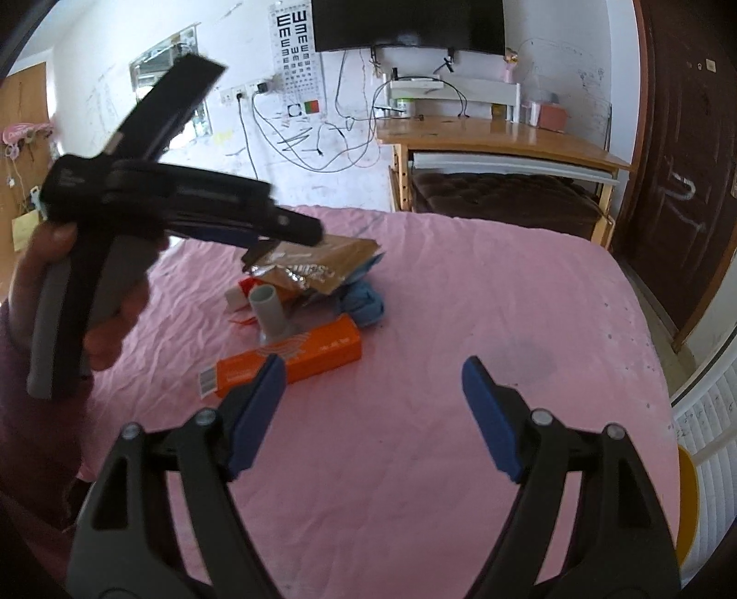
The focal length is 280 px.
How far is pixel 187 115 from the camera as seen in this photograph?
107 mm

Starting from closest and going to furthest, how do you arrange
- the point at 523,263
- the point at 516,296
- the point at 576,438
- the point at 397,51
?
1. the point at 576,438
2. the point at 516,296
3. the point at 523,263
4. the point at 397,51

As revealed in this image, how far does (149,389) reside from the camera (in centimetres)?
16.3

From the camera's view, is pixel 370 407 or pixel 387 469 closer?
pixel 387 469

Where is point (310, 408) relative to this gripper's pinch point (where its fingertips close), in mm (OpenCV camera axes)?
(-39, 34, 29)

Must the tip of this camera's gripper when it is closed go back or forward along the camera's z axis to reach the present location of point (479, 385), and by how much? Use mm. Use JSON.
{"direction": "back", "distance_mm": 34}

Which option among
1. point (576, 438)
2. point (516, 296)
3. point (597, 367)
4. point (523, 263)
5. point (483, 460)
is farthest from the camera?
point (523, 263)

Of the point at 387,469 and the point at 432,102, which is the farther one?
the point at 432,102

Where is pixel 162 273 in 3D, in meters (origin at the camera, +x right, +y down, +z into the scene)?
(-0.257, -0.023, 0.276)

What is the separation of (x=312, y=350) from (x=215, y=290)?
15.1 centimetres

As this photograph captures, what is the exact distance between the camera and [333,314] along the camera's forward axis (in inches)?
8.64

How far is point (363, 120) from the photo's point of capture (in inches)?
50.55

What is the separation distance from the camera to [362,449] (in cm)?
13.7

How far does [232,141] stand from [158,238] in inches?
65.44

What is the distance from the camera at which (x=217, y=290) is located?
0.822ft

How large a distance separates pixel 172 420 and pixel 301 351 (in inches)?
4.40

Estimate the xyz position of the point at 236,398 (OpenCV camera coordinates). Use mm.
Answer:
(-44, 34, 80)

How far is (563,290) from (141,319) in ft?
1.36

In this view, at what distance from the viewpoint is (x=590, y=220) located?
3.224 ft

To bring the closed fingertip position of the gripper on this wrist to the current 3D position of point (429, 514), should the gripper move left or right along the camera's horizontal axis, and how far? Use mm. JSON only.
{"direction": "right", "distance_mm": 26}

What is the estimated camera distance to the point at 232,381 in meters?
0.15

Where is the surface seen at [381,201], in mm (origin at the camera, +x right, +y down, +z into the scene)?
(44, -525, 1596)

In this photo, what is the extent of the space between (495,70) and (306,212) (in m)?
1.49

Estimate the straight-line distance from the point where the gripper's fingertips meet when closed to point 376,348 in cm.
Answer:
6.2

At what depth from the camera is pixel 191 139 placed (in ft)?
4.33

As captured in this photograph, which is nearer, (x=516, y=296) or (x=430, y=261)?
(x=516, y=296)

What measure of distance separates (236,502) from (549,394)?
0.20 meters
